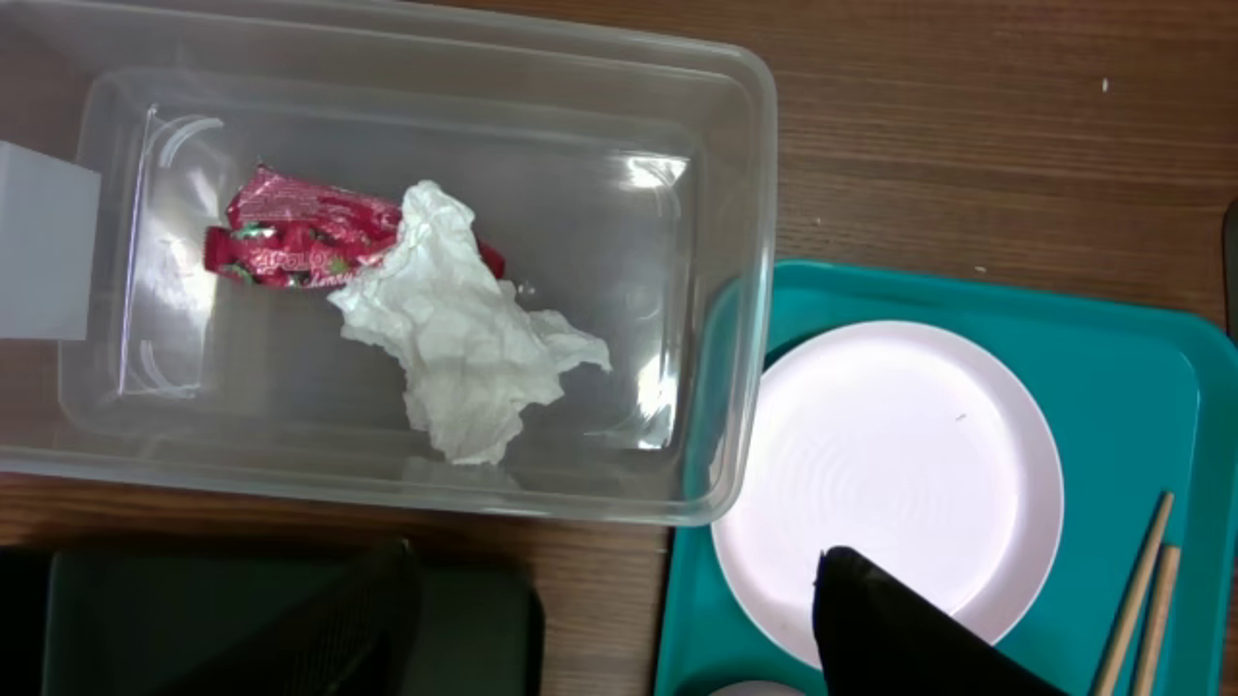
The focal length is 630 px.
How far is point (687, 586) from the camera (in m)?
0.335
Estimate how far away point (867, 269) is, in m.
0.332
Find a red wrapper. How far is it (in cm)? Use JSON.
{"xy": [312, 232], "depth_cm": 28.7}
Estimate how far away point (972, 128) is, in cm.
34.8
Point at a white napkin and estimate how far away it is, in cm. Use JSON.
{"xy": [484, 350], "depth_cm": 29.2}
